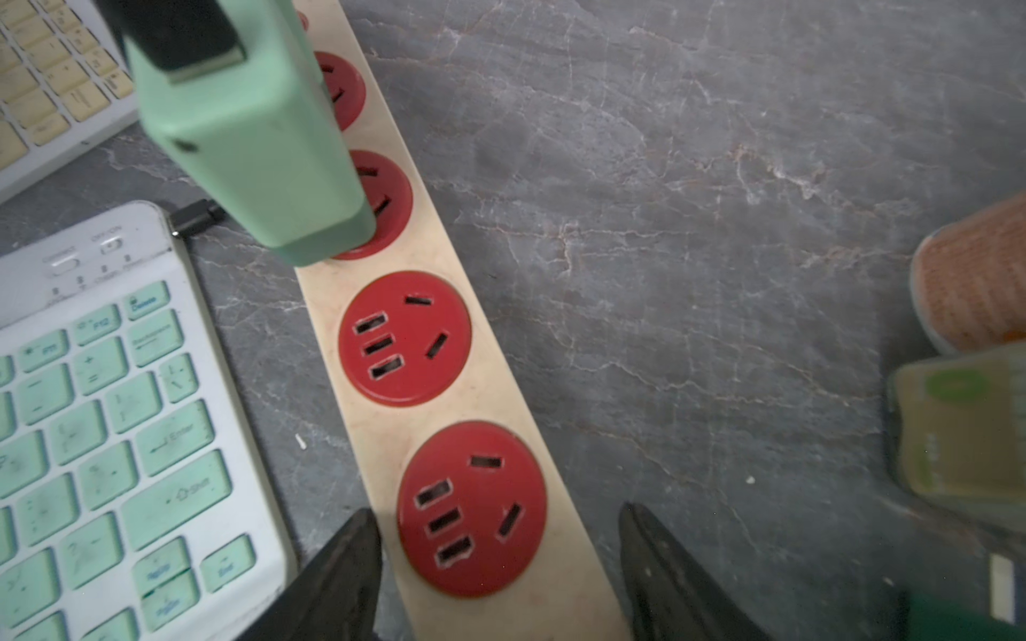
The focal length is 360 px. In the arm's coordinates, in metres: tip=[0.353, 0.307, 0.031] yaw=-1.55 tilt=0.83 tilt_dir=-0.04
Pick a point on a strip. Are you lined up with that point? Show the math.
Strip: pixel (365, 427)
Going straight down, the gripper lands at: (504, 523)
Offset right in the picture ≈ -0.036 m
Offset up in the picture ≈ 0.022 m
Picture right, in the arm's axes = (cos(yaw), sin(yaw)) = (cos(-1.55), sin(-1.55)) = (0.021, -1.000)
Picture up, in the arm's axes = (-sin(yaw), cos(yaw)) = (1.000, 0.021)
Move = offset right × picture right + offset up × picture up = -0.036 × (0.021, -1.000) + 0.022 × (1.000, 0.021) = (0.021, 0.036) m
New position = tip + move = (0.353, 0.307) + (0.021, 0.036) = (0.374, 0.343) m
Length of the move = √(0.021² + 0.036²) = 0.042 m
Lined up (within 0.02 m)? 0.042 ≥ 0.02, so no
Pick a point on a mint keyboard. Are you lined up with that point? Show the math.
Mint keyboard: pixel (110, 415)
Going straight down, the gripper lands at: (504, 523)
Offset right in the picture ≈ -0.126 m
Offset up in the picture ≈ 0.027 m
Picture right, in the arm's axes = (cos(yaw), sin(yaw)) = (cos(-1.55), sin(-1.55)) = (0.021, -1.000)
Picture up, in the arm's axes = (-sin(yaw), cos(yaw)) = (1.000, 0.021)
Move = offset right × picture right + offset up × picture up = -0.126 × (0.021, -1.000) + 0.027 × (1.000, 0.021) = (0.024, 0.127) m
New position = tip + move = (0.353, 0.307) + (0.024, 0.127) = (0.377, 0.434) m
Length of the move = √(0.024² + 0.127²) = 0.129 m
Lined up (within 0.02 m)? 0.129 ≥ 0.02, so no
